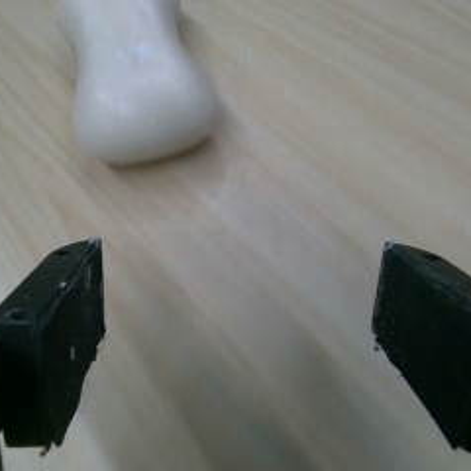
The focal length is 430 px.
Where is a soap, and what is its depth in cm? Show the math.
Pixel: (144, 93)
Edges: (77, 85), (198, 68)
Apparent size = √((198 − 77)² + (85 − 68)²) = 122 px
Actual size ≈ 4.1 cm
Depth = focal length × actual size ÷ apparent size = 430 × 4.1 ÷ 122 = 14.5 cm
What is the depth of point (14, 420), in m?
0.07
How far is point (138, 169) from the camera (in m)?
0.16
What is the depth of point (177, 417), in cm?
12.1
